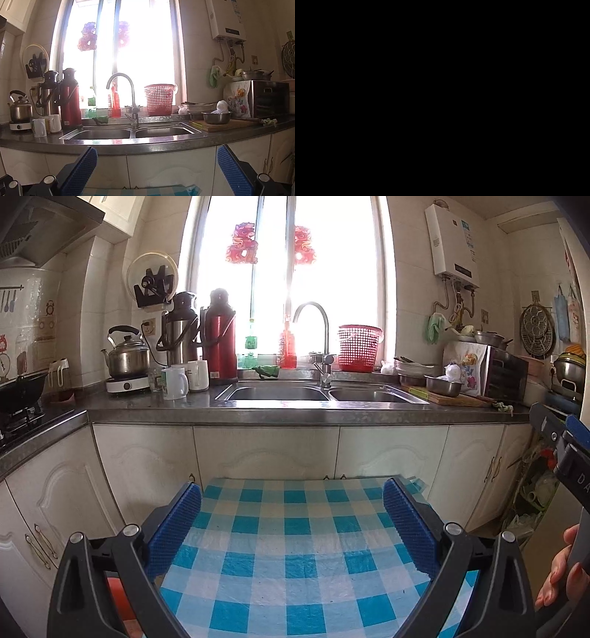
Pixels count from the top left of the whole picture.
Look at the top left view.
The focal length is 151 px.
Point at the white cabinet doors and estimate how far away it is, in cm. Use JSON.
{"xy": [170, 170], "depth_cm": 61.4}
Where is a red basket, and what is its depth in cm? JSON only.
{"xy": [159, 99], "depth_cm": 106.9}
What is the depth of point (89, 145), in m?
0.544
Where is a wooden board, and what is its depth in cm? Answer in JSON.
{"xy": [226, 125], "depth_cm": 73.9}
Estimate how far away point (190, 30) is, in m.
1.155
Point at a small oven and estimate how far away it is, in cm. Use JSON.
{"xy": [268, 98], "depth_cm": 85.7}
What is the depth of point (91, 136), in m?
0.888
